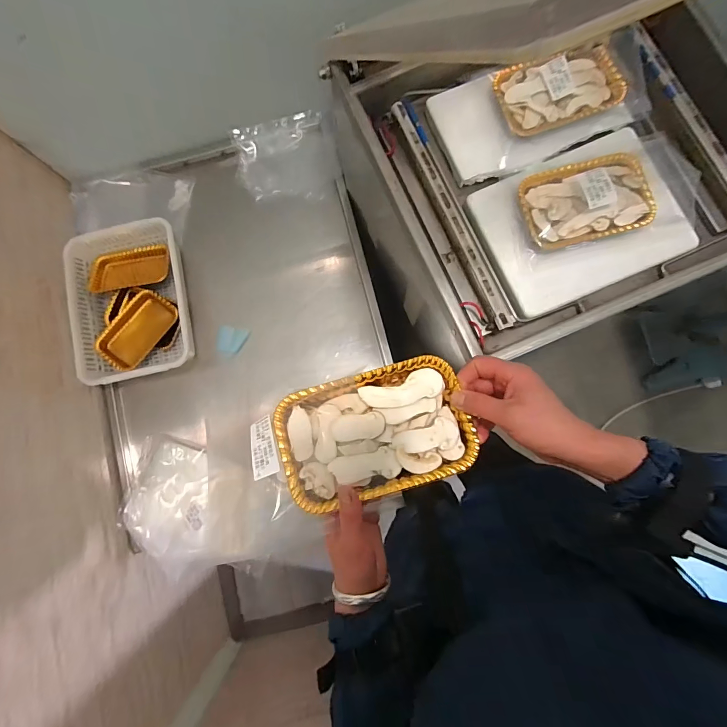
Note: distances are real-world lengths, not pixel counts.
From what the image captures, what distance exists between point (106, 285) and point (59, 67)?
457mm

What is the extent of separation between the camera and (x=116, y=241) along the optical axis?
2.883ft

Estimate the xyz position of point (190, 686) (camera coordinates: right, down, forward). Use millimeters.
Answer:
(-411, 765, 871)

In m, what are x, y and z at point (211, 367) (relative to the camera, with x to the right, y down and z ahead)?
(-0.368, 0.010, 0.891)

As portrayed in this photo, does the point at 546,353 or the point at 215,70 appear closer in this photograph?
the point at 215,70

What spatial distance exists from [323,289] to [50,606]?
30.92 inches

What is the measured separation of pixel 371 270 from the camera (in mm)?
891

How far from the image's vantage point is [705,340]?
4.081ft

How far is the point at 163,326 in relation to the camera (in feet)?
2.896

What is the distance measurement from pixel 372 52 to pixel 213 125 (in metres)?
0.579

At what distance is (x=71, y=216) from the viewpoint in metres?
0.907

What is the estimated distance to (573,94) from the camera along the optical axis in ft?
1.880

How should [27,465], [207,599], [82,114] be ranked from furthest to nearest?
[207,599] → [82,114] → [27,465]

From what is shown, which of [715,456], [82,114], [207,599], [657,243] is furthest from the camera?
[207,599]

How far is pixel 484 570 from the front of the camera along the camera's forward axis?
39.7 centimetres

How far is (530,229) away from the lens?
1.839 ft

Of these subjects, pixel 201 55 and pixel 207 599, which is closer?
pixel 201 55

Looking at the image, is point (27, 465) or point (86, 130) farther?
point (86, 130)

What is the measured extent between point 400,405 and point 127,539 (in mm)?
794

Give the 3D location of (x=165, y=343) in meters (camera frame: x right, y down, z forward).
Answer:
(-0.477, -0.049, 0.887)

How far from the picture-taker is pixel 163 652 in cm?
83.5

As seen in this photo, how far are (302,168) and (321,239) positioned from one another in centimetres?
19.0

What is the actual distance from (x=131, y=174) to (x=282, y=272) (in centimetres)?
48.1
